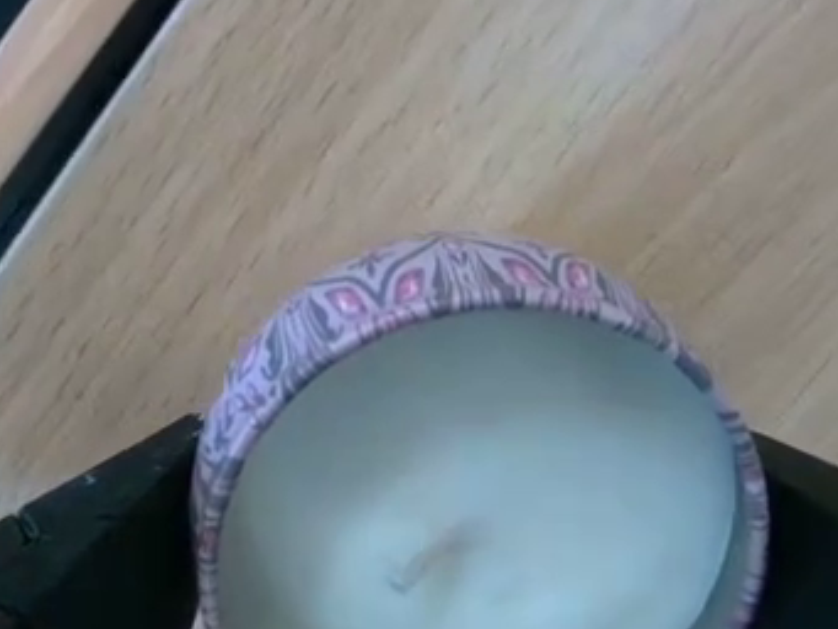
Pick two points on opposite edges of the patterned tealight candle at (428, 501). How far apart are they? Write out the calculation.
Physical size ≈ 5.7 cm
Edges: (192, 501), (767, 501)
Size in the image = 767 - 192 = 575 px
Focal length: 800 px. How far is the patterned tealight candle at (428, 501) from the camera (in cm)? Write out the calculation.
Distance = focal length · physical size / size in the image = 800 · 5.7 / 575 = 7.9 cm
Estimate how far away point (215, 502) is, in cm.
7.6
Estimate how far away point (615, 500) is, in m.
0.085
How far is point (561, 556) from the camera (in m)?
0.088
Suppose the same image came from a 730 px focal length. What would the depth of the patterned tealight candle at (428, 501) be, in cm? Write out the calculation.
Distance = focal length · physical size / size in the image = 730 · 5.7 / 575 = 7.2 cm
